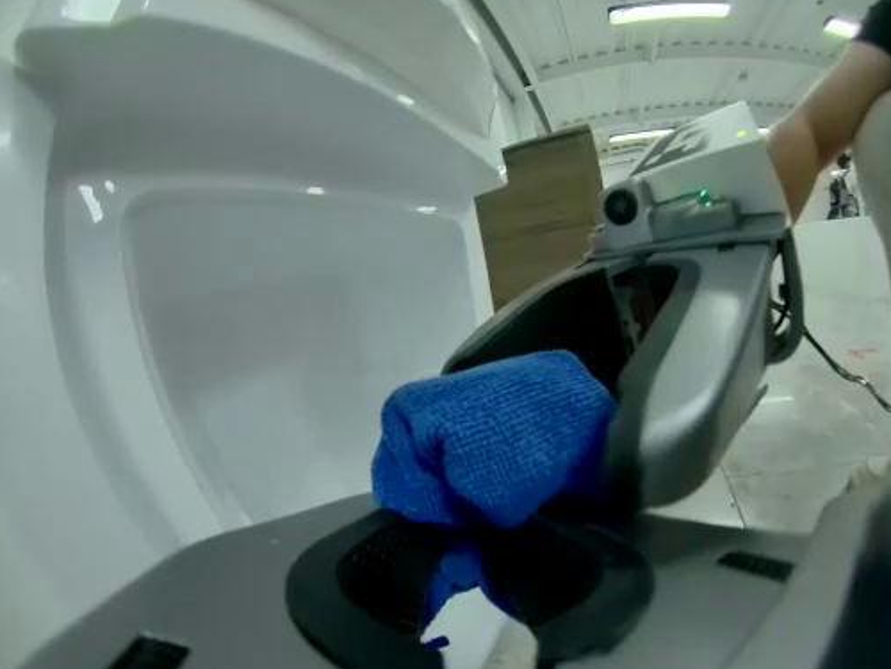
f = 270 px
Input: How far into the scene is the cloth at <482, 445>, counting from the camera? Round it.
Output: 0.06 meters
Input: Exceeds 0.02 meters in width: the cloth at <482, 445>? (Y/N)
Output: Y
